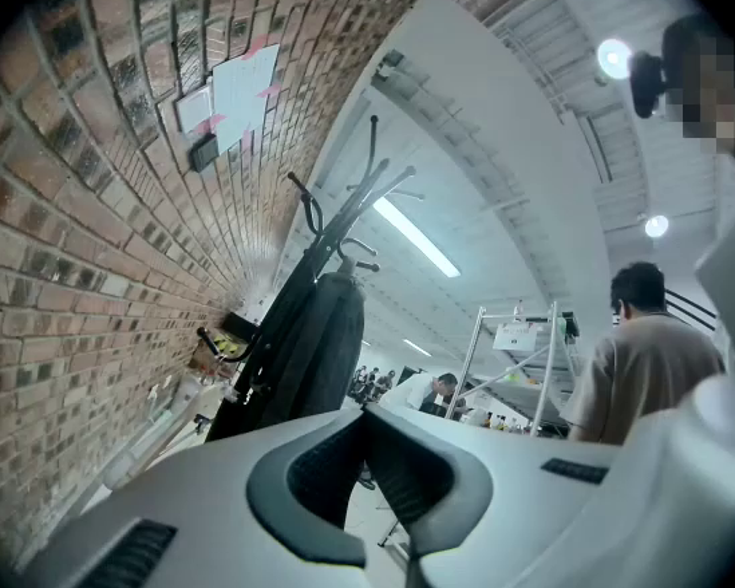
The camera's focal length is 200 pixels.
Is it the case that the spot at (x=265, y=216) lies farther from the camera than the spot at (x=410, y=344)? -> nope
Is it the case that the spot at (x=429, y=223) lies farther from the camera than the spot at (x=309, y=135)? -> yep
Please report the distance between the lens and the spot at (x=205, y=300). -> 45.5 inches
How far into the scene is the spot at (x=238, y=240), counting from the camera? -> 44.8 inches
